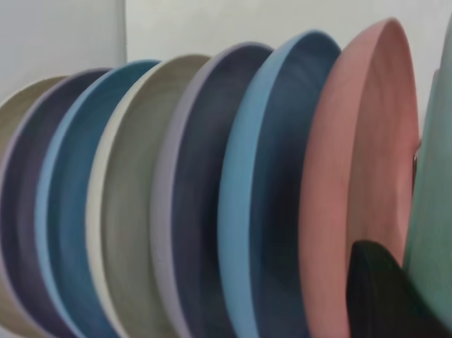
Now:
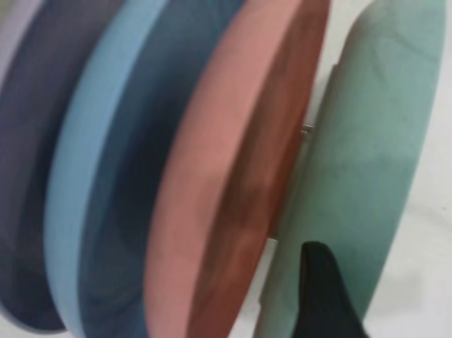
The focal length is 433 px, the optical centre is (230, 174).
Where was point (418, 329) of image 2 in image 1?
out of view
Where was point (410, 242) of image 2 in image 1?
out of view
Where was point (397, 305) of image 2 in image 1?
out of view
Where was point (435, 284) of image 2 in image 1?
out of view
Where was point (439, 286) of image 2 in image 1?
out of view
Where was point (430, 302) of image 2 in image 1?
out of view
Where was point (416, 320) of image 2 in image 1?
out of view
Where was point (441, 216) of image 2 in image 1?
out of view
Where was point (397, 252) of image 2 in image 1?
out of view
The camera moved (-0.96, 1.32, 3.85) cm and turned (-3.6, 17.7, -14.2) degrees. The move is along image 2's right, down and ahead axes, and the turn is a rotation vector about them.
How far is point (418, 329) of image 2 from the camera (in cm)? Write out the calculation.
In image 1: out of view, so can't triangulate
Depth by eye ≈ 30.8 cm
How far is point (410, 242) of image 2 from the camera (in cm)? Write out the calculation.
In image 1: out of view, so can't triangulate
Depth by eye ≈ 31.0 cm
